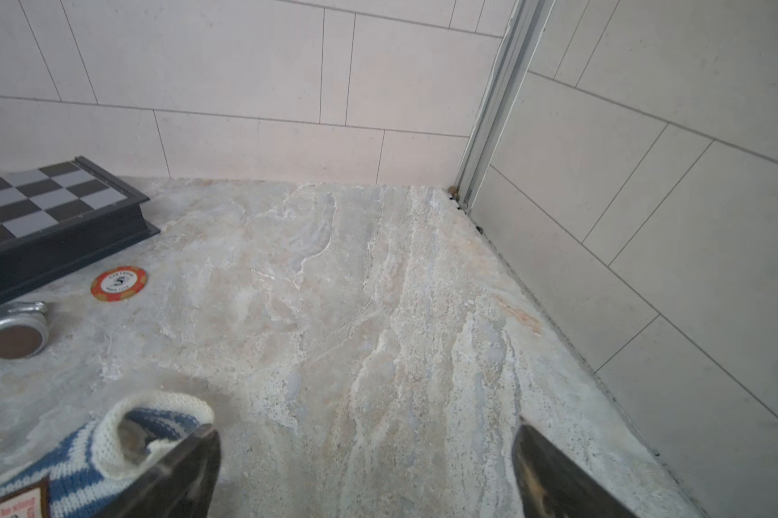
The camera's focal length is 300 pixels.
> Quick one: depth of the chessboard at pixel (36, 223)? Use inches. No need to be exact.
Close to 10 in.
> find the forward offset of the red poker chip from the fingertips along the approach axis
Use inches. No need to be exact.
7 in forward.
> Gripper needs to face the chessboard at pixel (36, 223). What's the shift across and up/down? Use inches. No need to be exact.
11 in left and 0 in up, roughly.
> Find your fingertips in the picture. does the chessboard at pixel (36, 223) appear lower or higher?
In the picture, the chessboard at pixel (36, 223) appears higher than the fingertips.
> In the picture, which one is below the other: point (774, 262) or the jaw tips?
In the picture, the jaw tips are below point (774, 262).
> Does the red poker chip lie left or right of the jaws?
For the red poker chip, it's left.
